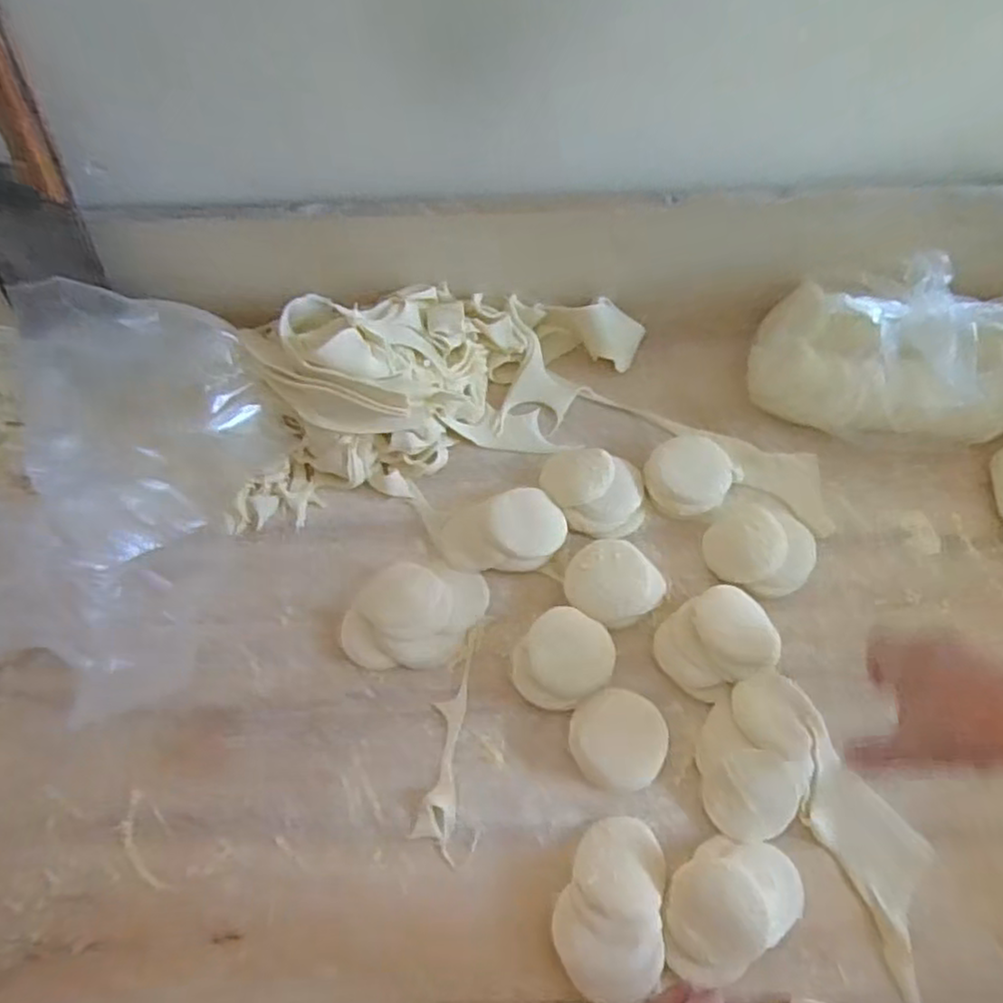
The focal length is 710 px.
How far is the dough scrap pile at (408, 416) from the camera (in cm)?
56.0
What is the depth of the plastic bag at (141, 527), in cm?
48.0
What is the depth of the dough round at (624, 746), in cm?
47.9
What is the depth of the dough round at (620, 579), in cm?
52.0
